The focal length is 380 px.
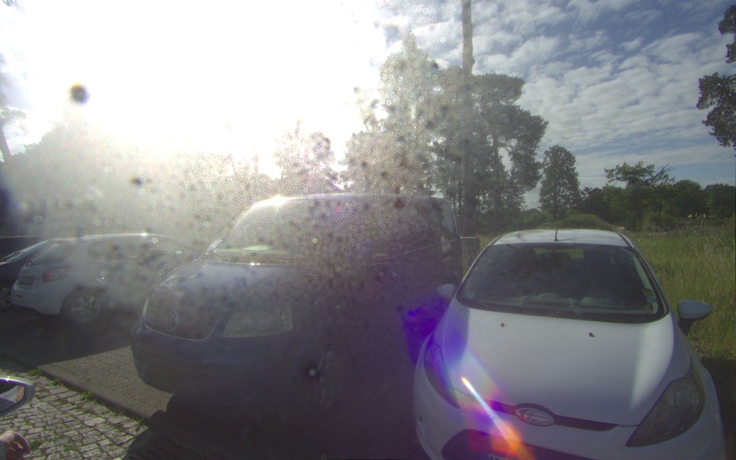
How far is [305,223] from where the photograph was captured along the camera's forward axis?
4.92 metres

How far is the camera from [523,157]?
43.4 meters

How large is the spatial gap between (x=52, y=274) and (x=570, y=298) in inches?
300

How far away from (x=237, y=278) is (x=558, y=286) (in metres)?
3.55

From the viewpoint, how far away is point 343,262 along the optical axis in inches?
130

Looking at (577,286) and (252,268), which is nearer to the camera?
(252,268)

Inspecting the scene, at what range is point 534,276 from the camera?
3.98m

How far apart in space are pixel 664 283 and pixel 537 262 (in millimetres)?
1412

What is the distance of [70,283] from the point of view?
20.1ft

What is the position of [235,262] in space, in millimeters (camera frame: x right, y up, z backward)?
(-1177, -212, -3346)

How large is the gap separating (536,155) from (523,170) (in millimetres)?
2916

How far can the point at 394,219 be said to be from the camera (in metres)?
4.27

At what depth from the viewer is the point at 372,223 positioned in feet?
14.7

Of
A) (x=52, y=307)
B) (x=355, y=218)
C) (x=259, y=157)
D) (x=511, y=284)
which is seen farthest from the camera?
(x=259, y=157)

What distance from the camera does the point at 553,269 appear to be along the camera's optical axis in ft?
14.9

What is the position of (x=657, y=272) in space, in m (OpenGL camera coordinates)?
(2.05, -0.24, -2.66)

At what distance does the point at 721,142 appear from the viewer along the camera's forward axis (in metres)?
34.8

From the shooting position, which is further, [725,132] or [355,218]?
[725,132]

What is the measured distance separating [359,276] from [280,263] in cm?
75

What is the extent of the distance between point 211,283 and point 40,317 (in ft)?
20.7

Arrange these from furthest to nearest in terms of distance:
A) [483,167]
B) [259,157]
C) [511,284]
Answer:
[483,167] > [259,157] > [511,284]

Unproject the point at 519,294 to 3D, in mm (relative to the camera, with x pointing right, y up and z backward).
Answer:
(1612, -591, -4003)
